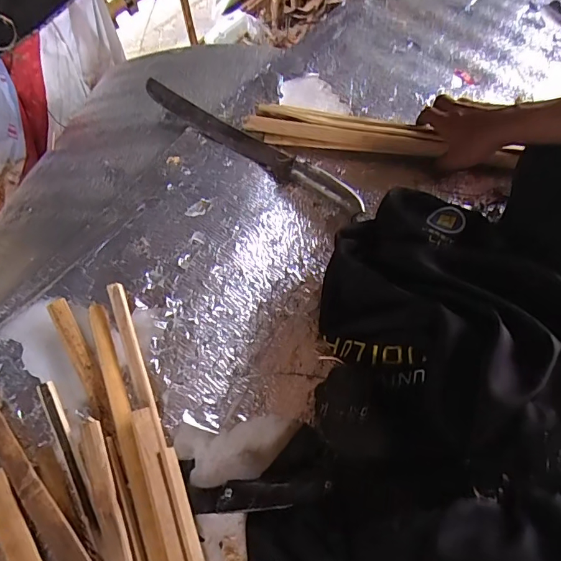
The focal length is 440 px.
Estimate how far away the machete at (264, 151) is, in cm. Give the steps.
Edges: (147, 92), (364, 211)
Actual size ≈ 35.9 cm
Size in pixels = √((364 - 147)² + (211 - 92)²) = 247 px
Distance from the camera = focal length × actual size / size in pixels = 440 × 35.9 / 247 = 64.0 cm
